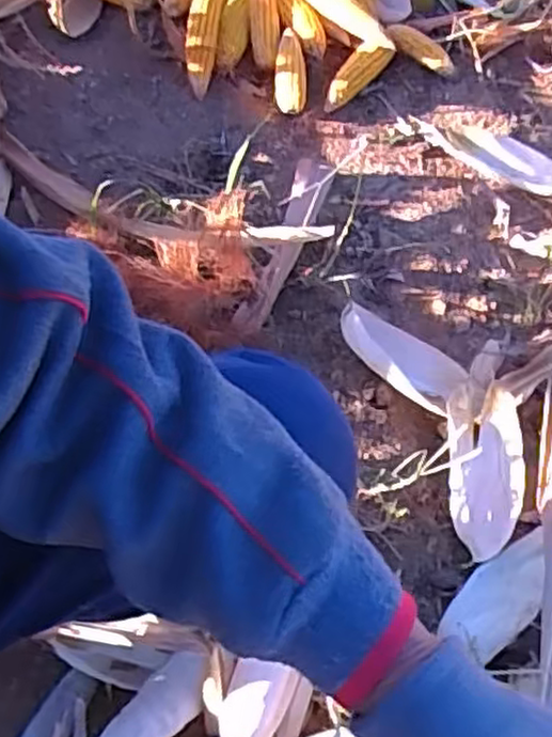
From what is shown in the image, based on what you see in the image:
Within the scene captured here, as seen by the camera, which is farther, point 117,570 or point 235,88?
point 235,88

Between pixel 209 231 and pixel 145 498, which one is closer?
pixel 145 498

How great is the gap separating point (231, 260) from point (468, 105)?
550 millimetres

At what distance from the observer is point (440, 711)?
299 millimetres

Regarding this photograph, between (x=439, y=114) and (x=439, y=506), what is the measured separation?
2.013ft

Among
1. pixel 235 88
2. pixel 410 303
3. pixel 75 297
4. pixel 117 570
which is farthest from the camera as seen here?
pixel 235 88

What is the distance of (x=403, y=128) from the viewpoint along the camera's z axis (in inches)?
43.61

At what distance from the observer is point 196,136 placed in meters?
1.088

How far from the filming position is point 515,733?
288 millimetres

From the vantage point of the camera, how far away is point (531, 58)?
1.172 m

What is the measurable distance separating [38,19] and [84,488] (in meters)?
1.052

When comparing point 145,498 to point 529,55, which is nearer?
point 145,498

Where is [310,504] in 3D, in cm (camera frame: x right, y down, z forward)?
(1.4, 5.5, 31.1)

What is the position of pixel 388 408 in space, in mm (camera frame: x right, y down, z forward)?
(130, 46, 872)

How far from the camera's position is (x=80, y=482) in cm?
31.5

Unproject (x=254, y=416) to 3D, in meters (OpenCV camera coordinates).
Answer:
(-0.009, 0.021, 0.339)

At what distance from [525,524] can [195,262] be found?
0.459m

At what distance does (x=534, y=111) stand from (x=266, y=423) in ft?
3.222

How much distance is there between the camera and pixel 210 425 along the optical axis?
31.5 centimetres

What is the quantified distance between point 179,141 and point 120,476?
86.2cm

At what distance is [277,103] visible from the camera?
43.52 inches

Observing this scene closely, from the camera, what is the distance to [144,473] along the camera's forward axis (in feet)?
1.032

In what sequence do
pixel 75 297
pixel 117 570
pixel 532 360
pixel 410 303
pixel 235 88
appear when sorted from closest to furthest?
pixel 75 297
pixel 117 570
pixel 532 360
pixel 410 303
pixel 235 88
